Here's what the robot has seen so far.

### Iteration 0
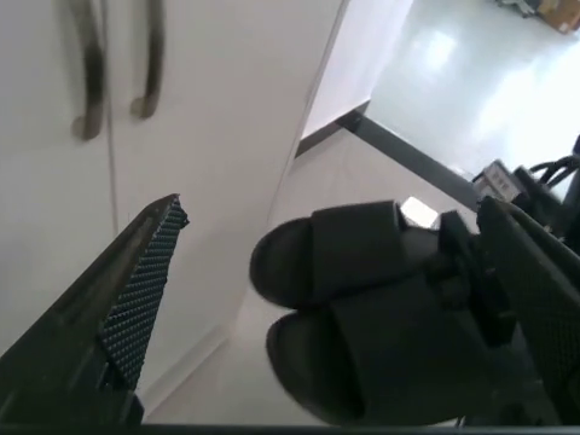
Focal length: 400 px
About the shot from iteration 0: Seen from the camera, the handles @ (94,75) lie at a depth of 251 mm.

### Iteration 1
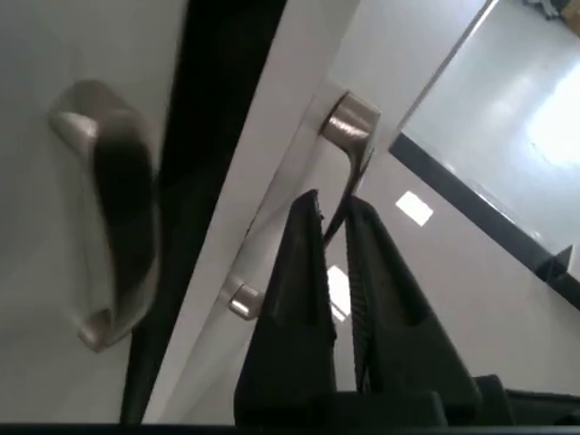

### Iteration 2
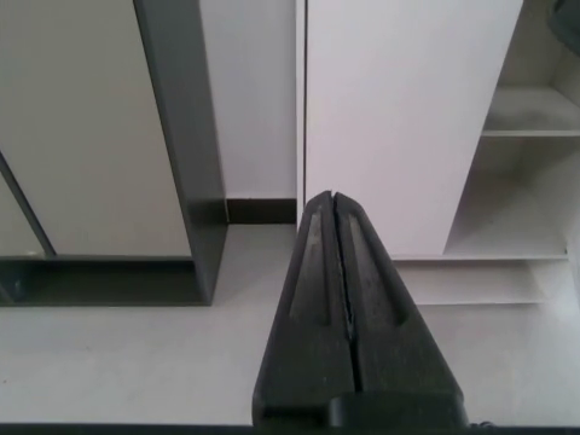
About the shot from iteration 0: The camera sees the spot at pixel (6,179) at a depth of 230 mm.

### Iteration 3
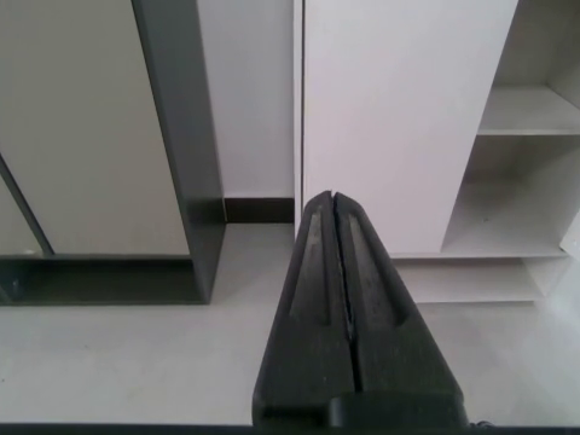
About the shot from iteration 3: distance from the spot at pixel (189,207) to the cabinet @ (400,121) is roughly 370 mm
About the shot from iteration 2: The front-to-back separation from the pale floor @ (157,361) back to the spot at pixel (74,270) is 124 mm.

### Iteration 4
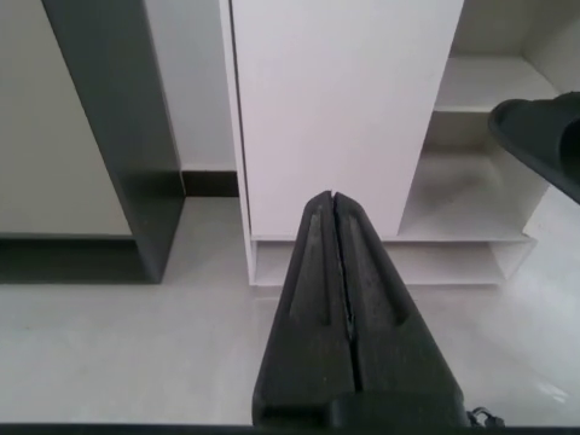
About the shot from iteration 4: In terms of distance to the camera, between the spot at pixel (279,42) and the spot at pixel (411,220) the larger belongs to the spot at pixel (411,220).

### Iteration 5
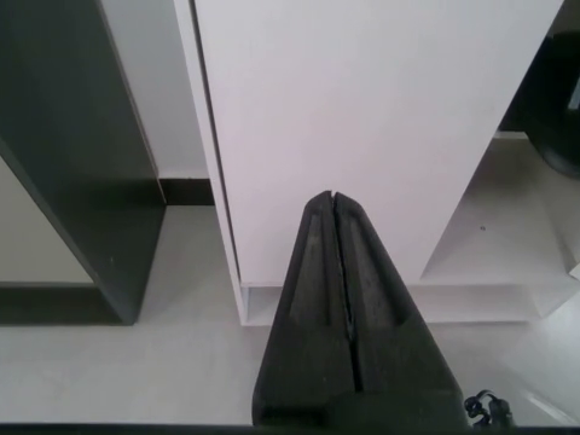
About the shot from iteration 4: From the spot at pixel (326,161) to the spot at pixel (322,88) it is 115 mm.
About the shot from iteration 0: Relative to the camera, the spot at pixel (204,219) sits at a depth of 469 mm.
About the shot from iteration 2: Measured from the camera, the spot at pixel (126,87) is 538 mm away.
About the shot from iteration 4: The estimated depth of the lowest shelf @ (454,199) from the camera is 763 mm.
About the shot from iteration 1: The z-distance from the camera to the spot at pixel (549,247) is 1514 mm.
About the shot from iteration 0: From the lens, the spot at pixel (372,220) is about 331 mm away.
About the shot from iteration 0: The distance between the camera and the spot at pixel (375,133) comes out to 1823 mm.
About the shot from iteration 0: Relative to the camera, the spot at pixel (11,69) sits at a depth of 207 mm.
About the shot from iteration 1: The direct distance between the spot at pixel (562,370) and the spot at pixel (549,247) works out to 539 mm.
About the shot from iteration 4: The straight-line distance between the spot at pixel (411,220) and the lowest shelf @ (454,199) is 108 mm.
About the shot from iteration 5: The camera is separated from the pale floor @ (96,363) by 643 mm.
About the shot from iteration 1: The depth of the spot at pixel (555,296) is 1351 mm.
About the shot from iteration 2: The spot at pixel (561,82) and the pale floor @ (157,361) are 936 mm apart.
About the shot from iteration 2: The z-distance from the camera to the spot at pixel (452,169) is 620 mm.
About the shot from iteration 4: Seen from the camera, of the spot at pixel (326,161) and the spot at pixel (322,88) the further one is the spot at pixel (326,161).
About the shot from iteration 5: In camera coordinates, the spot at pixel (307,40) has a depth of 301 mm.
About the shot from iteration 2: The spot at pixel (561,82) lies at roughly 748 mm from the camera.
